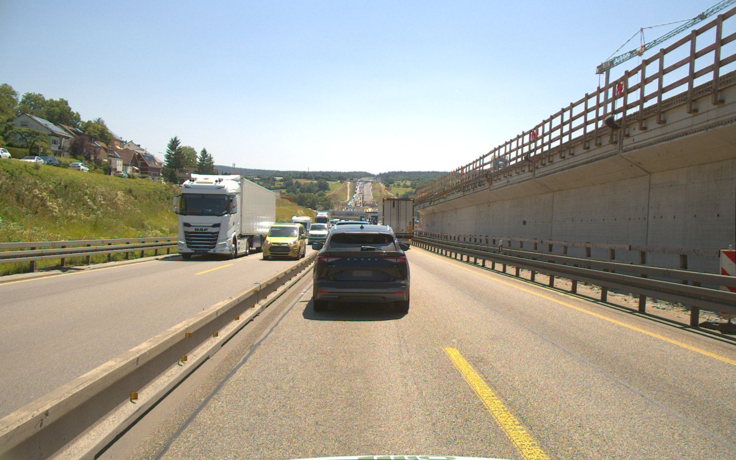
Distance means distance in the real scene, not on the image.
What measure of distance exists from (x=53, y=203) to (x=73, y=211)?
4.51ft

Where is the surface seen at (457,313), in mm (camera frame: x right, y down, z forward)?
(1549, 1545, 11476)

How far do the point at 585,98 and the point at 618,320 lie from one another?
13.9 meters

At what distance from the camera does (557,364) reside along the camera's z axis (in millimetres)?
7211

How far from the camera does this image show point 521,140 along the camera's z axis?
31.5m

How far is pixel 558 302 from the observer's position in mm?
13654

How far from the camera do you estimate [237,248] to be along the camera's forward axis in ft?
102

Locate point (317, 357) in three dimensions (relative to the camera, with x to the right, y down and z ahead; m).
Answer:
(-0.67, 1.51, 7.45)

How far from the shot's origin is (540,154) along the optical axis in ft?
95.4

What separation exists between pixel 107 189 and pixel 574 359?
7835 cm

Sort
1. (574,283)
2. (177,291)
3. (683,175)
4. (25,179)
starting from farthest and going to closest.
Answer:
1. (25,179)
2. (683,175)
3. (574,283)
4. (177,291)

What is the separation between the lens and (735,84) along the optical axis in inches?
550

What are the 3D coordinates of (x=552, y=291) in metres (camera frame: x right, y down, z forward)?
(4.68, 1.64, 16.25)

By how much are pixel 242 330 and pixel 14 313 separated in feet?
14.6

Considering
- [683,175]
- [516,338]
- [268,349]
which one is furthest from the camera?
[683,175]

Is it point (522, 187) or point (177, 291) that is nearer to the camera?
point (177, 291)

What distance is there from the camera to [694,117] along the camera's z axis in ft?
51.5

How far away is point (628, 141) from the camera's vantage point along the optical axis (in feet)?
63.8

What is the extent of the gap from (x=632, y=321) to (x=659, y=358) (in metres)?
3.61

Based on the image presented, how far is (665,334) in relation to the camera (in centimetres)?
957

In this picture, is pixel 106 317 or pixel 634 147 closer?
pixel 106 317

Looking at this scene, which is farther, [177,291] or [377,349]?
[177,291]

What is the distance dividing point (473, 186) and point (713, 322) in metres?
34.2
